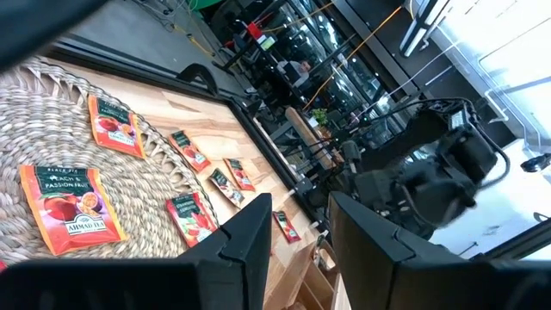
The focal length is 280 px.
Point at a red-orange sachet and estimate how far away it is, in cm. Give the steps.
Position in the image: (73, 212)
Endpoints: (35, 218), (103, 189)
Span in pixels = √((103 − 35)² + (218 − 189)²) = 74 px
Physical span ≈ 6.3 cm
Depth = focal length × physical span ÷ span in pixels = 280 × 6.3 ÷ 74 = 23.8 cm
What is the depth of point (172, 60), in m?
2.979
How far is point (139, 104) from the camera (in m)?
0.425
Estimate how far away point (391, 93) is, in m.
3.487
